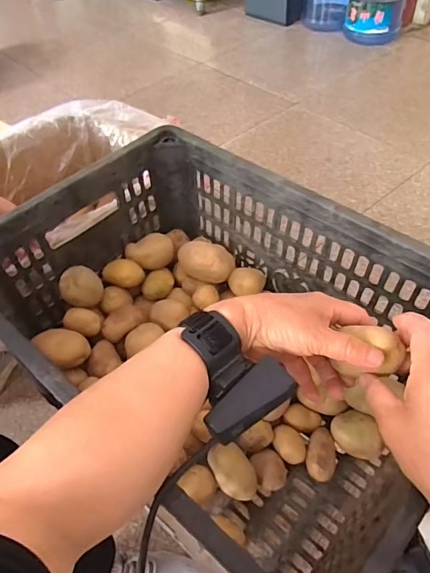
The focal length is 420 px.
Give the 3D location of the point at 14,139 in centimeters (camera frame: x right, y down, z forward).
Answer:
(-36.0, -26.4, 77.0)

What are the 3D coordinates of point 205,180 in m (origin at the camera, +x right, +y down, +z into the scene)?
(-0.013, -0.144, 0.583)

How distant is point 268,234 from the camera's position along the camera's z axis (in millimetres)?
553

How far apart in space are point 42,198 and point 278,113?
4.759 feet

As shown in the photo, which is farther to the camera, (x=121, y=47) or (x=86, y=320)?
(x=121, y=47)

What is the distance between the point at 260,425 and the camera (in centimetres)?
54.5

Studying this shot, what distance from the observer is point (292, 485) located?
0.537 metres

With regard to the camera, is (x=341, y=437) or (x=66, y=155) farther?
(x=66, y=155)

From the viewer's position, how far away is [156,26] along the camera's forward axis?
8.043 feet

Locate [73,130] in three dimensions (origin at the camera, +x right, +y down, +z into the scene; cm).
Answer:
(-27.1, -29.8, 82.3)

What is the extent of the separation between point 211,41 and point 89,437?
246.3 centimetres

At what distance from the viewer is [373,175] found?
1.413m

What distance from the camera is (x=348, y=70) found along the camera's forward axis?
6.420 ft

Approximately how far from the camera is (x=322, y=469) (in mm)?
512

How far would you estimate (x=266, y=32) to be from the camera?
2.323 meters

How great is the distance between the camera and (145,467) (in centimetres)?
25.0

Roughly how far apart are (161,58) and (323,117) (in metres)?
0.911

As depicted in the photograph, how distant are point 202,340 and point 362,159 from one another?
1380 millimetres

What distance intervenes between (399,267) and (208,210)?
11.21 inches

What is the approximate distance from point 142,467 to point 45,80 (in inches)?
86.88

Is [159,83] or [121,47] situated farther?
[121,47]

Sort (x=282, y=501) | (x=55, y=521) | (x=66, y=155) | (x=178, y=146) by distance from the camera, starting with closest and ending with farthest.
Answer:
(x=55, y=521) < (x=282, y=501) < (x=178, y=146) < (x=66, y=155)

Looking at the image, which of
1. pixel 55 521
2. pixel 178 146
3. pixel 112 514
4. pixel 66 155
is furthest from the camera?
pixel 66 155
